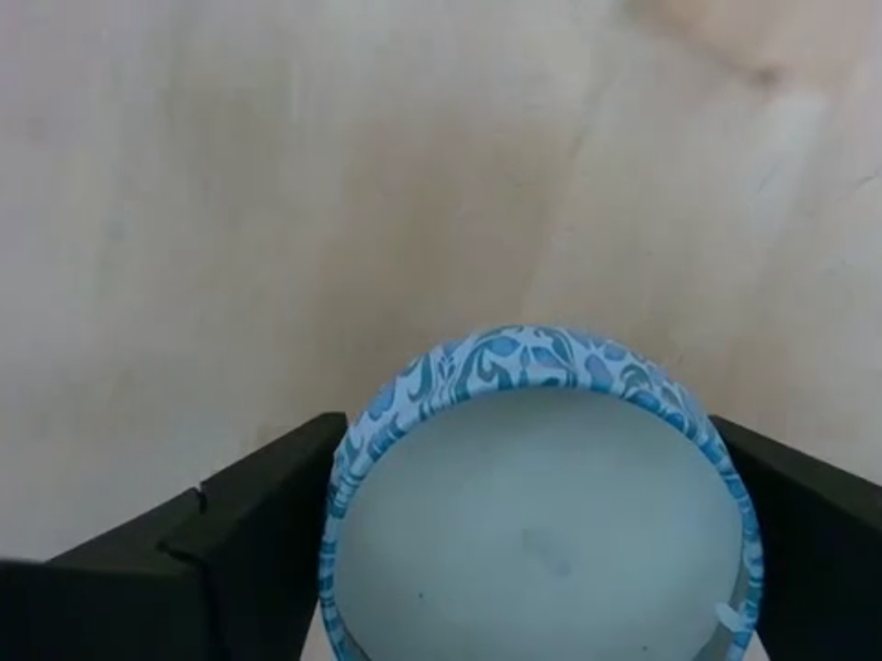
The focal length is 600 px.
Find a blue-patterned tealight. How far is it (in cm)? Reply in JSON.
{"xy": [542, 535], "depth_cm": 7.6}
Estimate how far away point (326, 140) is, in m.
0.111
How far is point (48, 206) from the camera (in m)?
0.111
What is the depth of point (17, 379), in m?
0.117
